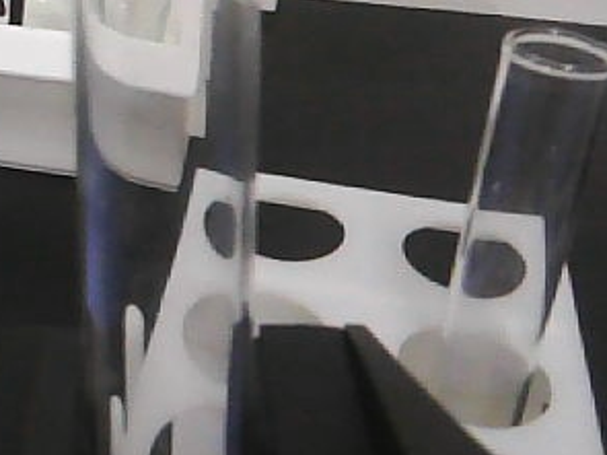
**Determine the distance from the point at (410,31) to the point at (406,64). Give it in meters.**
Looks like 0.040 m.

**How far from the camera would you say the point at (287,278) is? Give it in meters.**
I'd estimate 0.179 m.

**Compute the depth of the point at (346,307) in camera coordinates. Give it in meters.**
About 0.173 m.

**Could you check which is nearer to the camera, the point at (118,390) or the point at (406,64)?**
The point at (118,390) is the nearer one.

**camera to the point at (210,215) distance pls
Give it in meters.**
Its depth is about 0.102 m.

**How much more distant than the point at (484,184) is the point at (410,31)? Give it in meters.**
0.366 m more distance.

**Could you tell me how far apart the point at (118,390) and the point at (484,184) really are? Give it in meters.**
approx 0.073 m

